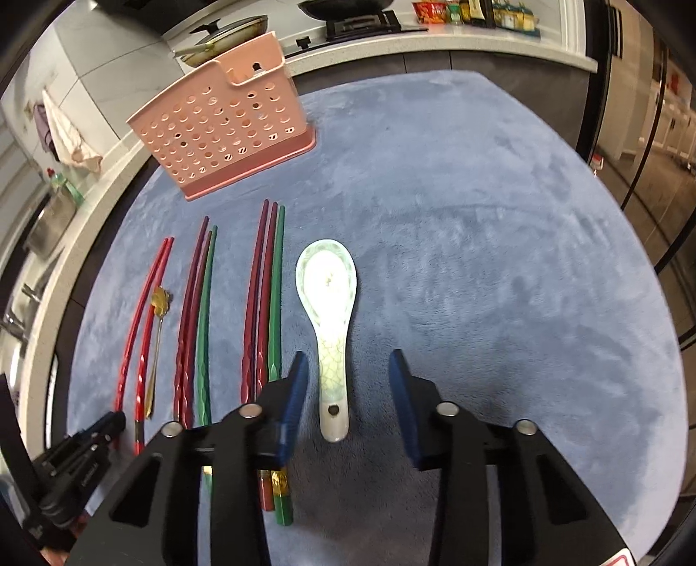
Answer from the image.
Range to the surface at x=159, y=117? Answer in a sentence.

The surface at x=159, y=117 has a depth from the camera of 182 millimeters.

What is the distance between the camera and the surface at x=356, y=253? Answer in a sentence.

Relative to the camera, the surface at x=356, y=253 sits at a depth of 182 millimeters.

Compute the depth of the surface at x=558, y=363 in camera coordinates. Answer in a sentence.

The z-distance from the camera to the surface at x=558, y=363 is 113 millimeters.

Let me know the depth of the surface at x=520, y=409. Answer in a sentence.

Seen from the camera, the surface at x=520, y=409 lies at a depth of 110 millimeters.

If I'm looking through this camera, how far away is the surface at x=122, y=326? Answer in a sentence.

The scene depth at the surface at x=122, y=326 is 219 millimeters.

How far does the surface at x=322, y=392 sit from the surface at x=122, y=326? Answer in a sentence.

From the surface at x=122, y=326 to the surface at x=322, y=392 it is 256 millimeters.

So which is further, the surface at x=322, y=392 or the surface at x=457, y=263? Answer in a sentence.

In this photo, of the surface at x=322, y=392 and the surface at x=457, y=263, the more distant one is the surface at x=457, y=263.

